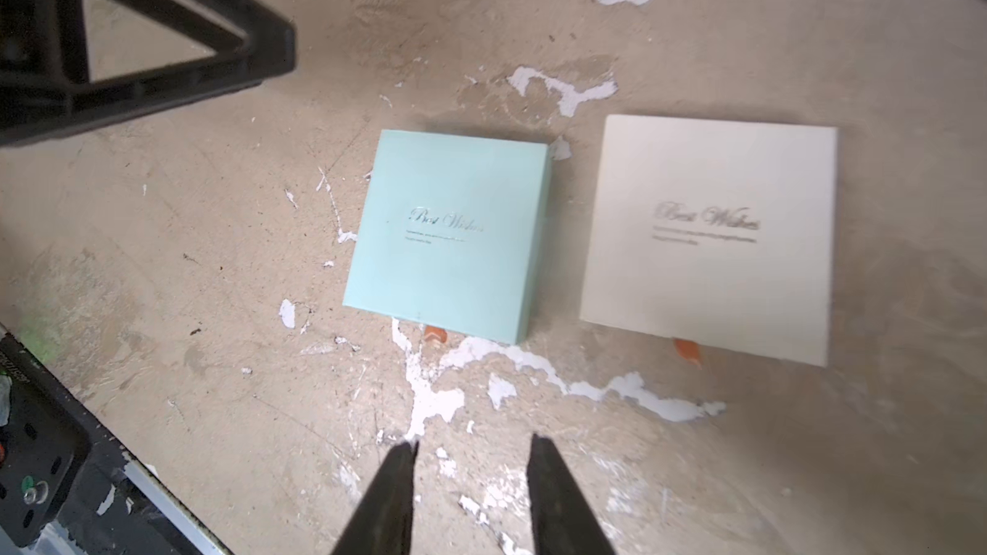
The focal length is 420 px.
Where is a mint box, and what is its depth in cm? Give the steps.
Location: (448, 241)
Opposite edges: (432, 325), (473, 136)
Size in the image = √((473 - 432)² + (325 - 136)²) = 193 px
Physical size ≈ 9.1 cm
Distance from the camera = focal length · physical size / size in the image = 420 · 9.1 / 193 = 19.8 cm
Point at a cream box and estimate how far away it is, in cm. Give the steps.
Location: (711, 241)
Opposite edges: (703, 346), (721, 120)
Size in the image = √((721 - 703)² + (346 - 120)²) = 227 px
Physical size ≈ 9.2 cm
Distance from the camera = focal length · physical size / size in the image = 420 · 9.2 / 227 = 17.0 cm
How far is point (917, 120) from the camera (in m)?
0.195
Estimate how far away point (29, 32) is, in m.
0.097
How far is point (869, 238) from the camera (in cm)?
19.1
